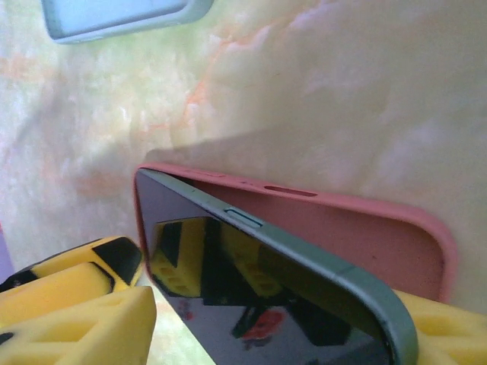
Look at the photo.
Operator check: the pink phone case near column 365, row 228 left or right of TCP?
right
